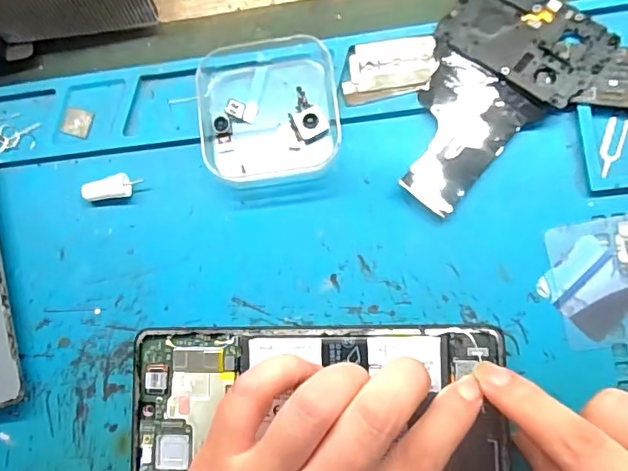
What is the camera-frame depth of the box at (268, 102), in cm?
24.3
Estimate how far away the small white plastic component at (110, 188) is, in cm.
25.1
